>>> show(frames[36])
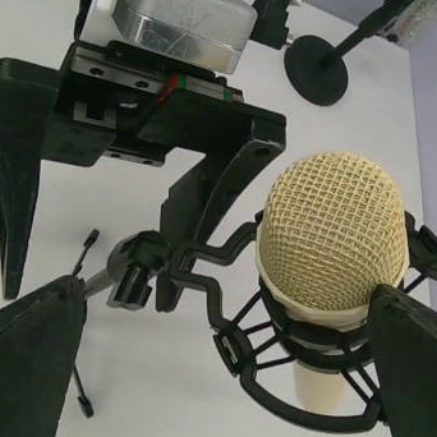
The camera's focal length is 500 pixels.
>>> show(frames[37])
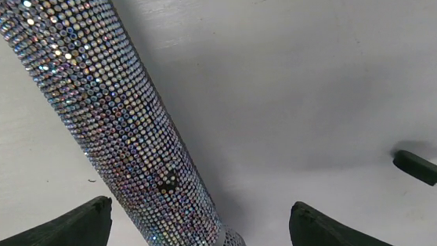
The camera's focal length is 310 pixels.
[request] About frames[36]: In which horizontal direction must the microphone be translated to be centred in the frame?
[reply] left
